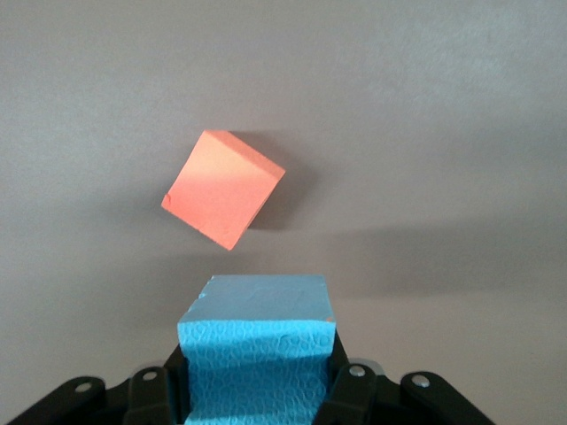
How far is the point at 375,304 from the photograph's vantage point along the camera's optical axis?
0.30 m

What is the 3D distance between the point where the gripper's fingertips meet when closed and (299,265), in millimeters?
140

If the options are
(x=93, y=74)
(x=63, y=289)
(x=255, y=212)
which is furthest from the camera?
(x=63, y=289)

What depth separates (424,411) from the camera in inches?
3.77

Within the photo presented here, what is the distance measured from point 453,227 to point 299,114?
0.16 metres

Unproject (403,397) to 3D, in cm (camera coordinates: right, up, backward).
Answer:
(3.7, -5.7, -10.6)

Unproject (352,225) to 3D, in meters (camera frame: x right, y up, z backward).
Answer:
(0.056, -0.010, -0.289)

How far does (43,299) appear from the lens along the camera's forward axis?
0.34 m

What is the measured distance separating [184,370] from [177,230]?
192 millimetres

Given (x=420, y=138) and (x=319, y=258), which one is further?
(x=319, y=258)

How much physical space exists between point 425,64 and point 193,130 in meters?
0.19

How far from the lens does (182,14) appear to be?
26.1cm

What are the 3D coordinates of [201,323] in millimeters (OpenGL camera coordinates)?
(-30, -39, -121)

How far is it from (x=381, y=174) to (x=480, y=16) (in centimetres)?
13.1

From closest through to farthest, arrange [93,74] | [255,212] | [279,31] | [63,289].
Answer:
[255,212]
[279,31]
[93,74]
[63,289]

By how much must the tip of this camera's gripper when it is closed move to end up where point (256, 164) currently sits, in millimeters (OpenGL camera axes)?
(-8, 93, -63)

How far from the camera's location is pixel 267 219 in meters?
0.29

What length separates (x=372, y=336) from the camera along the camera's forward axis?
1.023 ft

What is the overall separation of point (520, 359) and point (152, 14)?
0.42 metres

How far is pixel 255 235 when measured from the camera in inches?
11.74

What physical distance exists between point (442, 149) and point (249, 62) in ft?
0.54

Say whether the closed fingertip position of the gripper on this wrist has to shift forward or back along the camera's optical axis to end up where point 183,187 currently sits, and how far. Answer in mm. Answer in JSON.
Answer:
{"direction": "forward", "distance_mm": 68}

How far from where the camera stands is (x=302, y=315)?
0.406ft

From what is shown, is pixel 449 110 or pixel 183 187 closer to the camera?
pixel 183 187

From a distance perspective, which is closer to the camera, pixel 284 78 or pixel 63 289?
pixel 284 78

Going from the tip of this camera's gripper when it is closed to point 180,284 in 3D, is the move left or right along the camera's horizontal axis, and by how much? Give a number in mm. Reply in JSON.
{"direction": "left", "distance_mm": 87}

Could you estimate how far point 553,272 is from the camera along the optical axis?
0.925ft
